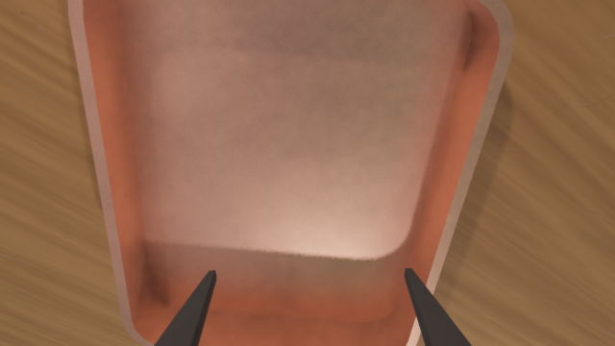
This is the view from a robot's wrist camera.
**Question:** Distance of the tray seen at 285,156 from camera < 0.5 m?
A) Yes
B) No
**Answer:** A

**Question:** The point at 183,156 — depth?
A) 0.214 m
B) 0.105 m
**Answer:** A

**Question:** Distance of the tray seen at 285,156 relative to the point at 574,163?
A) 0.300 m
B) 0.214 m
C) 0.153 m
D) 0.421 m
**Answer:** C

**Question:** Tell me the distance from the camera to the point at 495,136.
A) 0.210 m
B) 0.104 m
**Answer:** A

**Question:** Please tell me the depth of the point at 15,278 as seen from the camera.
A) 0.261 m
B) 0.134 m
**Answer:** A

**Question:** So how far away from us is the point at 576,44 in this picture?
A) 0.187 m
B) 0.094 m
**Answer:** A

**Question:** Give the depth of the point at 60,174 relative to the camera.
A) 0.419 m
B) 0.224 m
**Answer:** B

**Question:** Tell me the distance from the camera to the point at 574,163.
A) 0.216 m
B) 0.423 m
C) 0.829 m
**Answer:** A

